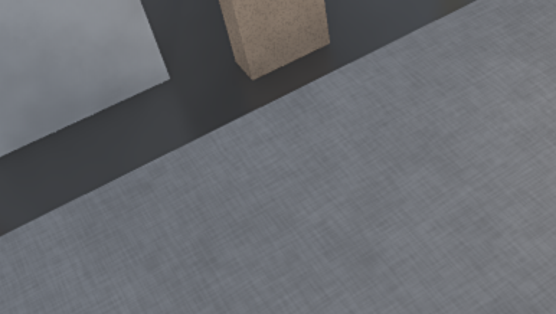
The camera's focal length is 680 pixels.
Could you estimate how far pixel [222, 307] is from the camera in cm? 53.6 cm
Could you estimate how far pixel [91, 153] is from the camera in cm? 163.6 cm
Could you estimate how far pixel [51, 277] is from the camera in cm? 58.5 cm
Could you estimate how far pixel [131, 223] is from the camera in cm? 61.0 cm
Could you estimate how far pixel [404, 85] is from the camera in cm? 67.2 cm
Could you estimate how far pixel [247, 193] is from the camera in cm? 61.1 cm
